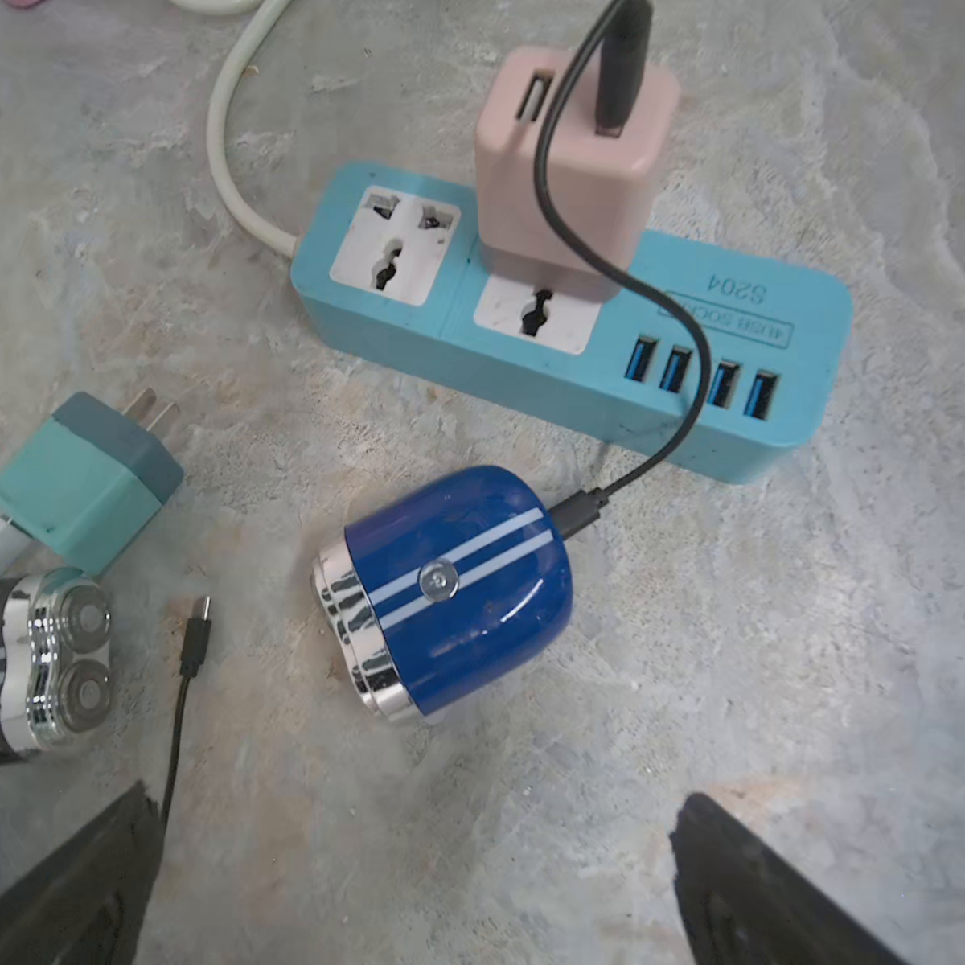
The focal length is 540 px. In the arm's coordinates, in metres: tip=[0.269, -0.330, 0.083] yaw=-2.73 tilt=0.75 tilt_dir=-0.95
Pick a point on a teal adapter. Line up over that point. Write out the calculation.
Teal adapter: pixel (93, 474)
Spot straight below the gripper: (461, 749)
Error right in the picture ≈ -0.114 m
Error up in the picture ≈ 0.079 m
Picture right, in the arm's axes = (cos(yaw), sin(yaw)) = (cos(-2.73), sin(-2.73)) = (-0.916, -0.400)
Picture up, in the arm's axes = (-sin(yaw), cos(yaw)) = (0.400, -0.916)
Move = error right × picture right + error up × picture up = -0.114 × (-0.916, -0.400) + 0.079 × (0.400, -0.916) = (0.136, -0.027) m
Target = tip + move = (0.269, -0.330) + (0.136, -0.027) = (0.405, -0.357) m
Length of the move = √(0.136² + (-0.027)²) = 0.139 m
Lined up already (within 0.02 m)? 0.139 ≥ 0.02, so no
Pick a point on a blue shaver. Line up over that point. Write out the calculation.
Blue shaver: pixel (441, 581)
Spot straight below the gripper: (461, 749)
Error right in the picture ≈ -0.001 m
Error up in the picture ≈ 0.043 m
Picture right, in the arm's axes = (cos(yaw), sin(yaw)) = (cos(-2.73), sin(-2.73)) = (-0.916, -0.400)
Picture up, in the arm's axes = (-sin(yaw), cos(yaw)) = (0.400, -0.916)
Move = error right × picture right + error up × picture up = -0.001 × (-0.916, -0.400) + 0.043 × (0.400, -0.916) = (0.018, -0.039) m
Target = tip + move = (0.269, -0.330) + (0.018, -0.039) = (0.287, -0.369) m
Length of the move = √(0.018² + (-0.039)²) = 0.043 m
Lined up already (within 0.02 m)? 0.043 ≥ 0.02, so no
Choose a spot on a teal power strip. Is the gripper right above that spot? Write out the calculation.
Teal power strip: pixel (774, 313)
Spot straight below the gripper: (461, 749)
Error right in the picture ≈ 0.091 m
Error up in the picture ≈ 0.108 m
Picture right, in the arm's axes = (cos(yaw), sin(yaw)) = (cos(-2.73), sin(-2.73)) = (-0.916, -0.400)
Picture up, in the arm's axes = (-sin(yaw), cos(yaw)) = (0.400, -0.916)
Move = error right × picture right + error up × picture up = 0.091 × (-0.916, -0.400) + 0.108 × (0.400, -0.916) = (-0.040, -0.135) m
Target = tip + move = (0.269, -0.330) + (-0.040, -0.135) = (0.229, -0.465) m
Length of the move = √((-0.040)² + (-0.135)²) = 0.141 m
Lined up (within 0.02 m)? 0.141 ≥ 0.02, so no
